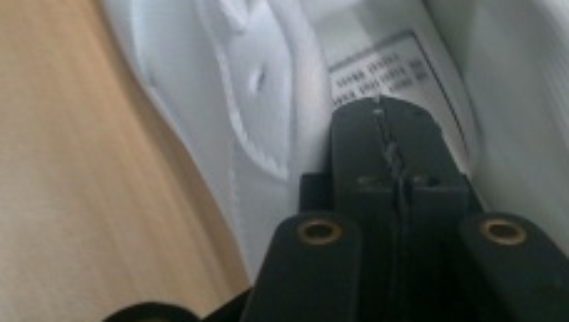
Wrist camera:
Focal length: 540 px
<question>Is the spot at 76,66 nearer to the camera than the spot at 455,270, or the other way round?</question>
<answer>spot at 455,270</answer>
<question>Please report the distance between the lens and the spot at 96,320. [mm] Number only.</question>
<answer>186</answer>
<question>I want to know how far the spot at 108,161 is from the camera. [mm] Number only.</question>
<answer>196</answer>
<question>depth from camera for the spot at 116,193
[mm] Number only.</question>
<answer>194</answer>
<question>Distance of the spot at 6,223 from the lens in mm? Number only.</question>
<answer>193</answer>
